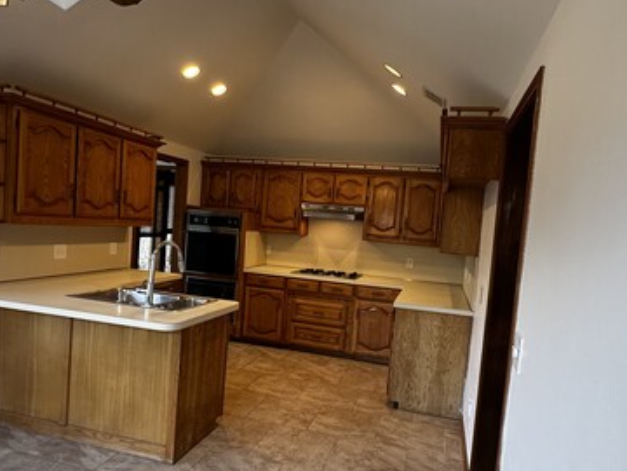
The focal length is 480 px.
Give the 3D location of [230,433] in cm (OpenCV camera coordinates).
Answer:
(-56, 135, 321)

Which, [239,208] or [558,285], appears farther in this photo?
[239,208]

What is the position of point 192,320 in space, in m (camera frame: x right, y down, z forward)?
(-0.70, 0.49, 2.77)

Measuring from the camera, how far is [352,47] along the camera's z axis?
3.85 meters

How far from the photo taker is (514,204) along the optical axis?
2673 mm

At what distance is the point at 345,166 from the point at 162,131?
2.00 metres

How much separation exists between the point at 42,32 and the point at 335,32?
2014 millimetres

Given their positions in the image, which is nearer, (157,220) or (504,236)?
(504,236)

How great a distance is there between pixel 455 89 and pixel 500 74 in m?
0.71

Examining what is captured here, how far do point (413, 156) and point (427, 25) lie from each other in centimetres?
309

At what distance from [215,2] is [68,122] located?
4.40 ft

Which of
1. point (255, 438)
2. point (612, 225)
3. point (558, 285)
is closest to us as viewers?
point (612, 225)

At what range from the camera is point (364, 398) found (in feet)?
13.3

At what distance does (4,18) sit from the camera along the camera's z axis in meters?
2.83

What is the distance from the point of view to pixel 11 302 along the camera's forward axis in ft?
9.51

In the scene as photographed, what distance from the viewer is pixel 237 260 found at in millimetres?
5424

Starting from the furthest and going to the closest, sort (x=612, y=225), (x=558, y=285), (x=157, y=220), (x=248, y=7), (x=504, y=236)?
(x=157, y=220), (x=248, y=7), (x=504, y=236), (x=558, y=285), (x=612, y=225)

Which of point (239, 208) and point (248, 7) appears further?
point (239, 208)

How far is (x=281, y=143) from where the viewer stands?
575 cm

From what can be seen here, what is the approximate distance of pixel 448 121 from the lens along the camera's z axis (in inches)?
117

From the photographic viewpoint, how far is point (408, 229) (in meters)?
5.26

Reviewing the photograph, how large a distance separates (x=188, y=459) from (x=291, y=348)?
2568 millimetres

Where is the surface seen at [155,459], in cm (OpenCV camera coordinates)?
(-94, 134, 283)
